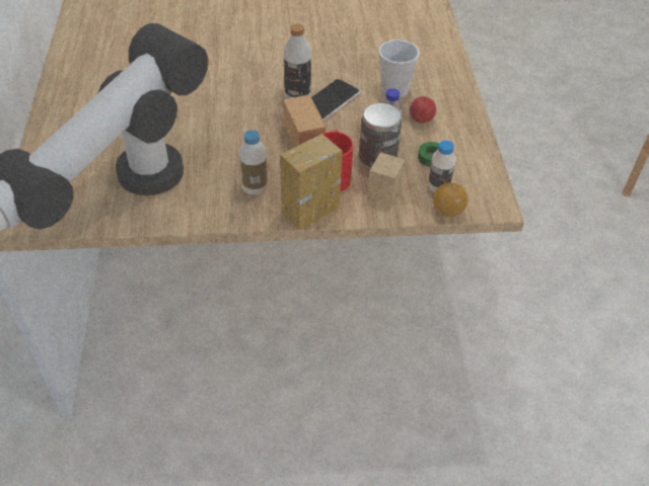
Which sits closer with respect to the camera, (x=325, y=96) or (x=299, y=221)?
(x=299, y=221)

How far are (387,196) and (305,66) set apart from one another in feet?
1.256

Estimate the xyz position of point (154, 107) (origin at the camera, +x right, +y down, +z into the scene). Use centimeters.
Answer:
(-31.7, -25.3, 139.6)

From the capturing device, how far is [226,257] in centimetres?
230.3

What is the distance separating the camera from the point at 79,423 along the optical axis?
1922 millimetres

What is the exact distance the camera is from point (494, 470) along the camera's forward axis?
6.106ft

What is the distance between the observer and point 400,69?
1688mm

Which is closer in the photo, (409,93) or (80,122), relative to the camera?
(80,122)

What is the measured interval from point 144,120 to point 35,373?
0.962 metres

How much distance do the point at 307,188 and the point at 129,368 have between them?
0.917m

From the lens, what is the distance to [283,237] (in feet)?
4.876

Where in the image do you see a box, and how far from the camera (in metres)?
[310, 180], 1.396 metres

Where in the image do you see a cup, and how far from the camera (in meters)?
(395, 70), 1.692 meters

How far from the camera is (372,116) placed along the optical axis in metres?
1.530

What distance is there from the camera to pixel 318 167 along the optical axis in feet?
4.550

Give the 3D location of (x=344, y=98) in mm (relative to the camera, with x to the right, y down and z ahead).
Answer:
(46, -337, 1743)

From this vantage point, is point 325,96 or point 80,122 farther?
point 325,96

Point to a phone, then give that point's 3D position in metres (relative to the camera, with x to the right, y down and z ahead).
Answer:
[334,97], at (0.022, -0.339, 1.745)

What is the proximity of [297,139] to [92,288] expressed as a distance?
37.57 inches

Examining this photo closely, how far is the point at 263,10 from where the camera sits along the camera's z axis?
200.2cm
